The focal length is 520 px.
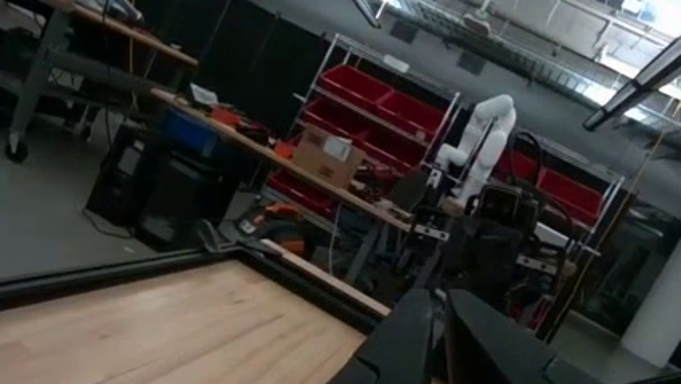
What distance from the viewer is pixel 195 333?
54.9 centimetres

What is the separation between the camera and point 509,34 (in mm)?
4509

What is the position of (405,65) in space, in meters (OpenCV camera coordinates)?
(0.545, -1.038, 4.321)

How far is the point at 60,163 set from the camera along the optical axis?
3508 mm

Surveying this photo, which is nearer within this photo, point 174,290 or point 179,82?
point 174,290

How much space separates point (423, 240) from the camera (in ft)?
2.208

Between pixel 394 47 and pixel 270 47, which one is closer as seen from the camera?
pixel 270 47

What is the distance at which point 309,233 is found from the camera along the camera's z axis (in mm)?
2614

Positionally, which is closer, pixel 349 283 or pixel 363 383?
pixel 363 383

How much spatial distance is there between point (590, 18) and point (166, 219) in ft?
11.473

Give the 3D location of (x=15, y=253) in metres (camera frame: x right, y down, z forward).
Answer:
(-1.313, 0.253, 2.242)

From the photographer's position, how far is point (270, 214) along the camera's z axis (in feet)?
7.736

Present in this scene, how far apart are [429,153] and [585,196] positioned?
1.537 metres

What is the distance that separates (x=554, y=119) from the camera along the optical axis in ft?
14.962

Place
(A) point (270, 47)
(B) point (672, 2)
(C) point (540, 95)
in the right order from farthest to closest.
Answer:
(C) point (540, 95) → (A) point (270, 47) → (B) point (672, 2)

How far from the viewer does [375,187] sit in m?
3.046

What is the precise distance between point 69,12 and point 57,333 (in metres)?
3.253

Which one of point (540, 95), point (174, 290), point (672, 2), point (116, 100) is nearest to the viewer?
point (174, 290)

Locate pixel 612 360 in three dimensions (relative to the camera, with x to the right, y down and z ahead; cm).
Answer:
(214.7, 132.9, 381.4)

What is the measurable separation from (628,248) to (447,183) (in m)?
2.643

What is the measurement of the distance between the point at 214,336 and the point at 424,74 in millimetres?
4486

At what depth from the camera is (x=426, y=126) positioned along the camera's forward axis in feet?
11.981

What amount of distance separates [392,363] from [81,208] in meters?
3.232
